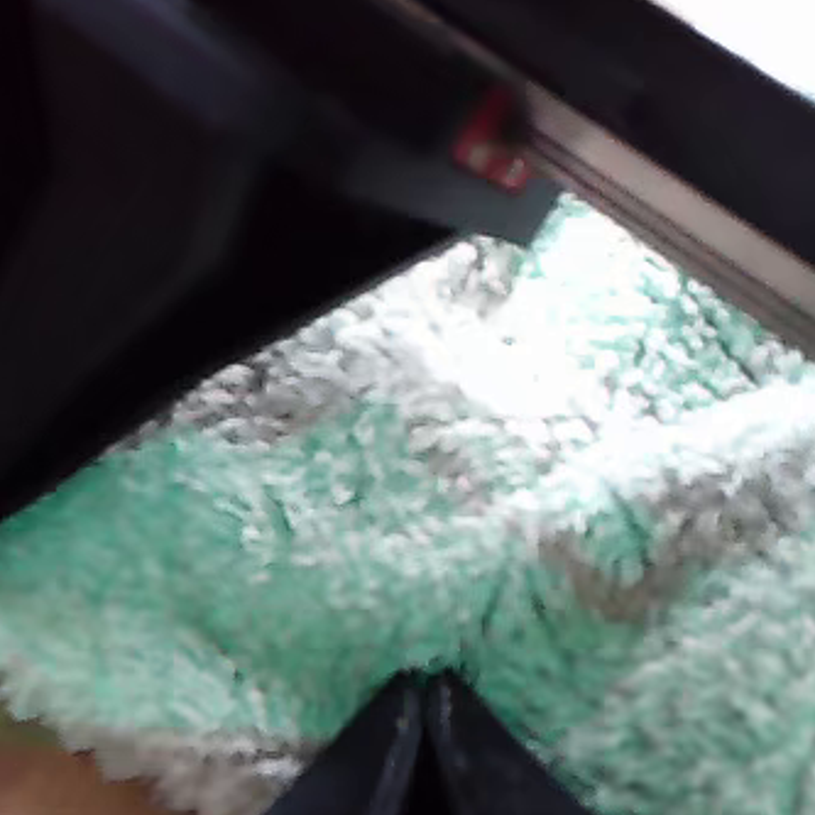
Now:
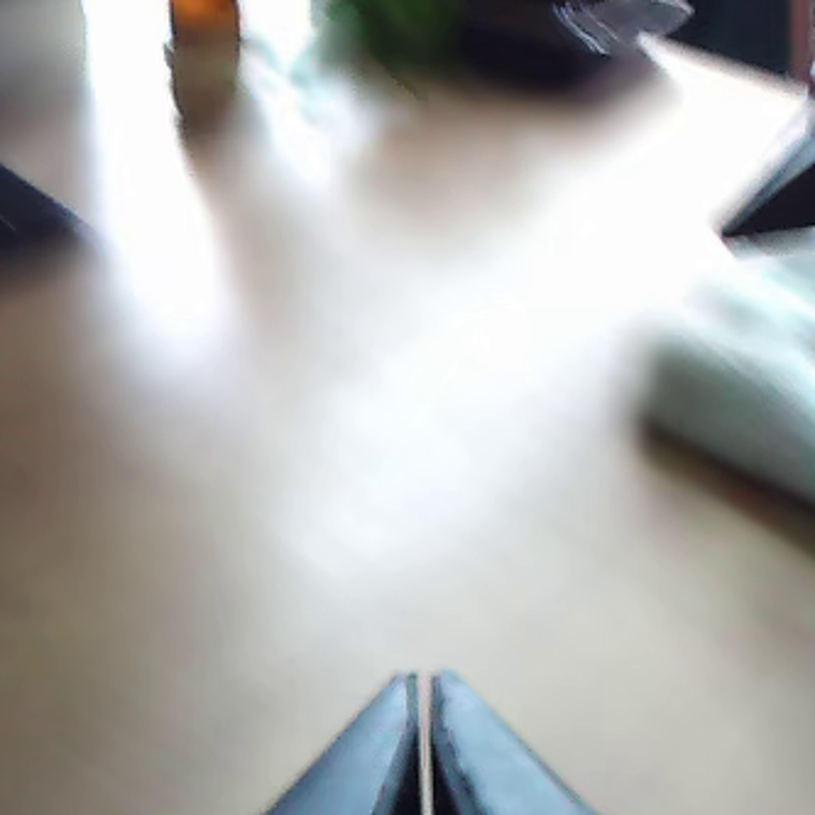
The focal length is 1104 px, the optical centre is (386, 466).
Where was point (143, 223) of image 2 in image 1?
out of view
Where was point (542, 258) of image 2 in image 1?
out of view
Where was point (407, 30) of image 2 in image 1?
out of view
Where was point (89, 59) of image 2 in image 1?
out of view
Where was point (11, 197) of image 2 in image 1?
out of view
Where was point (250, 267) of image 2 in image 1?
out of view
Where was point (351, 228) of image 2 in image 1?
out of view
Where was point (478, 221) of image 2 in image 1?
out of view
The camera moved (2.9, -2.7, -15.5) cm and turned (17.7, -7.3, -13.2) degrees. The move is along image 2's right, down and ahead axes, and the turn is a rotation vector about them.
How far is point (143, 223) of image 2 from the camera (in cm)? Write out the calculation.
In image 1: out of view, so can't triangulate
Depth by eye ~ 53.0 cm
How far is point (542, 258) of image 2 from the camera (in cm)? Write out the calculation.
In image 1: out of view, so can't triangulate
Depth by eye ~ 53.4 cm
